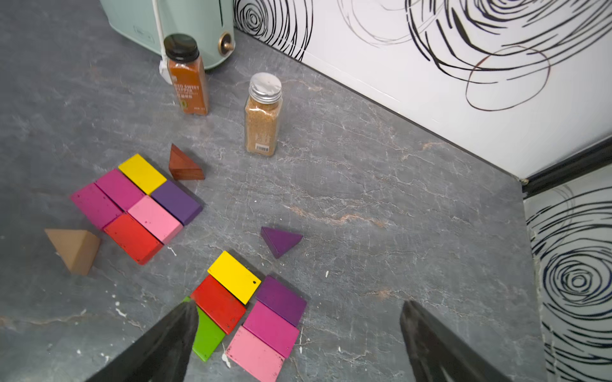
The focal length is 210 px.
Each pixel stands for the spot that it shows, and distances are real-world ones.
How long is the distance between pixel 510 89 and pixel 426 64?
0.539 ft

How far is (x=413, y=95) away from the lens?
0.496 meters

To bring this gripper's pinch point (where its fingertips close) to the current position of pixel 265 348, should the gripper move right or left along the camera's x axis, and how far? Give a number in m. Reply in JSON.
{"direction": "left", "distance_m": 0.039}

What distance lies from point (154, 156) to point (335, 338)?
1.155 ft

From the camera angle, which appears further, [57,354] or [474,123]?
[474,123]

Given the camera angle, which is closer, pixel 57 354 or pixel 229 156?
pixel 57 354

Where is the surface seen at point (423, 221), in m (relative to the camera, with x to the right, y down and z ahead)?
(0.218, 0.052, 0.377)

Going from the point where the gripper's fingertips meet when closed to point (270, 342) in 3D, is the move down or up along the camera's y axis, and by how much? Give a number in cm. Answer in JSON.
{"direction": "down", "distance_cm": 10.8}

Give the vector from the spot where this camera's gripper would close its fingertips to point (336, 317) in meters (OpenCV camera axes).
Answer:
(0.047, 0.105, 0.184)

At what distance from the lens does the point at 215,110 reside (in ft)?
1.282

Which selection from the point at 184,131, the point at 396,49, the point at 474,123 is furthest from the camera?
the point at 474,123

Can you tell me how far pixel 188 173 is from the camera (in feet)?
1.004

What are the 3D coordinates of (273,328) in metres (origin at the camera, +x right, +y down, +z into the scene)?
(-0.031, 0.149, 0.246)

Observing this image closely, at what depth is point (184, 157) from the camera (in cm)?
30.4

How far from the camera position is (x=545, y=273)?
1.364ft

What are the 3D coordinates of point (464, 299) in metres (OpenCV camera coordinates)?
(0.253, 0.157, 0.327)

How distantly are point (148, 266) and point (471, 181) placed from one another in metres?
0.588

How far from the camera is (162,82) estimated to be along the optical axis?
15.52 inches

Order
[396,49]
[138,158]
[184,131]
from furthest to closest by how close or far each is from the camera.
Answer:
[396,49] → [184,131] → [138,158]

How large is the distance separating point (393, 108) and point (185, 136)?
46.7cm

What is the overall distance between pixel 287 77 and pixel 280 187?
0.859 feet

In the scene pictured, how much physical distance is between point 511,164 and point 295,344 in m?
0.608

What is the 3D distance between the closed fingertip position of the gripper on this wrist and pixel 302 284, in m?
0.205

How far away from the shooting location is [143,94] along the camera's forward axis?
37.4cm

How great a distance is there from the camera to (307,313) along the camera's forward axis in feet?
0.900

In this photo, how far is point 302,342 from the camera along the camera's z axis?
259mm

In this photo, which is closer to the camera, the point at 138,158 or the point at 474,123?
the point at 138,158
